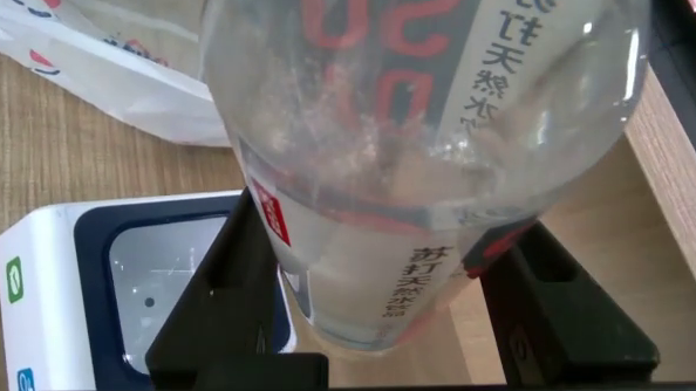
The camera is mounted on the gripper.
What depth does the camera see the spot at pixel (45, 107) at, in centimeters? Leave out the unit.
20.0
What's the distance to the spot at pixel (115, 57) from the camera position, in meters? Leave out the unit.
0.157
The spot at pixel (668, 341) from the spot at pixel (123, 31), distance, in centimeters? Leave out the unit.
46.7
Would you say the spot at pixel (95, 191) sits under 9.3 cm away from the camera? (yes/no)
No.
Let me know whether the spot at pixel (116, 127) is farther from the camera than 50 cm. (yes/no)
No.
